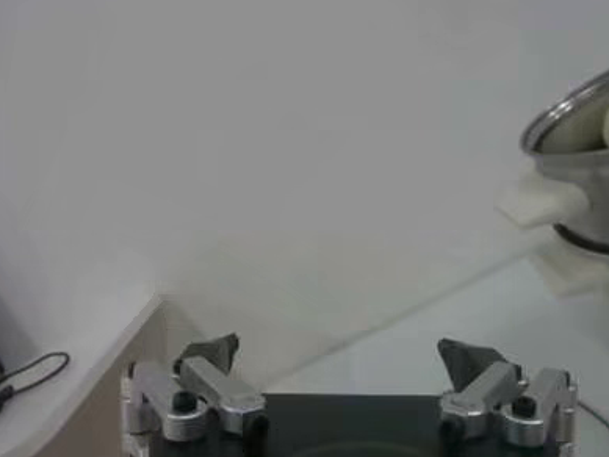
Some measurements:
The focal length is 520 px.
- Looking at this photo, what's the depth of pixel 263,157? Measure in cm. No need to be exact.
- Looks like 71 cm.
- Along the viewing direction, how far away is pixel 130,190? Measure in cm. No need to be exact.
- Close to 73 cm.
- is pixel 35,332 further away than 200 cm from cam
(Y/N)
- N
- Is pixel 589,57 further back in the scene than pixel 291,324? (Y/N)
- N
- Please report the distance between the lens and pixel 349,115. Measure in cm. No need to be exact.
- About 68 cm.
